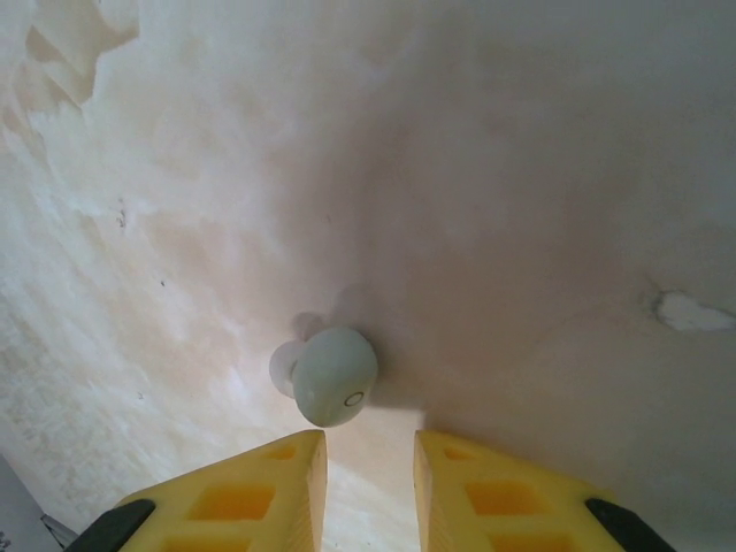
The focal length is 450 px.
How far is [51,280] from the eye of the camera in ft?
0.564

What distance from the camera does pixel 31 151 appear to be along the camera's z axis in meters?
0.133

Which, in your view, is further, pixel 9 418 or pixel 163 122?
pixel 9 418

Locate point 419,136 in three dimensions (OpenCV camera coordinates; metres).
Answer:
(0.007, -0.021, 0.065)

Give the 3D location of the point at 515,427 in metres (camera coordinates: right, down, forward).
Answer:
(0.026, 0.026, 0.079)

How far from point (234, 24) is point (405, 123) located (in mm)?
35

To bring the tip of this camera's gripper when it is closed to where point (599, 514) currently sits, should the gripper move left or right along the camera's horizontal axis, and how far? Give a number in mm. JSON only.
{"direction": "right", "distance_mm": 30}

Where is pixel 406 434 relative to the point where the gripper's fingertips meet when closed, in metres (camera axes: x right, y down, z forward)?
(0.008, -0.003, 0.003)

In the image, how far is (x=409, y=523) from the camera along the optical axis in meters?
0.111

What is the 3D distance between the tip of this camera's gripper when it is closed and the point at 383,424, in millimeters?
7

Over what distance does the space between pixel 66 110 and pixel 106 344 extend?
0.296 feet

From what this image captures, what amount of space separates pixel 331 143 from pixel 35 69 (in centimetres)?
9.2

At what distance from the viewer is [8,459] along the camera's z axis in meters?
0.467

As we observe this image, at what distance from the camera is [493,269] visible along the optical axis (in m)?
0.068

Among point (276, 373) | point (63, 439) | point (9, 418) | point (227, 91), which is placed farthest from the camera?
point (9, 418)

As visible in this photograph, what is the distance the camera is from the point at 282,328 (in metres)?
0.104

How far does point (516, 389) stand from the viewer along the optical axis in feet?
0.247

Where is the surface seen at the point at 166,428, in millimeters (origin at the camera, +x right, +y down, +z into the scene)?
(-78, 57, 174)

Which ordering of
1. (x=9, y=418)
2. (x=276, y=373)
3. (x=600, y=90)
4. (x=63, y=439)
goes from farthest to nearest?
(x=9, y=418)
(x=63, y=439)
(x=276, y=373)
(x=600, y=90)

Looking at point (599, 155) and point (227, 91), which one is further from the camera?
point (227, 91)

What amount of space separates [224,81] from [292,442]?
0.067m

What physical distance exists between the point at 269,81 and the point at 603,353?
67mm

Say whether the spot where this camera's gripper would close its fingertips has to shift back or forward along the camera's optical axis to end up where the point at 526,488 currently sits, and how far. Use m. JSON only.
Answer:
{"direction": "back", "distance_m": 0.024}

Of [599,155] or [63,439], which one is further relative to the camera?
[63,439]

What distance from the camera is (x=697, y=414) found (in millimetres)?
61

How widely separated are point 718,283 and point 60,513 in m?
0.565

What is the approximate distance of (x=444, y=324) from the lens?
0.078m
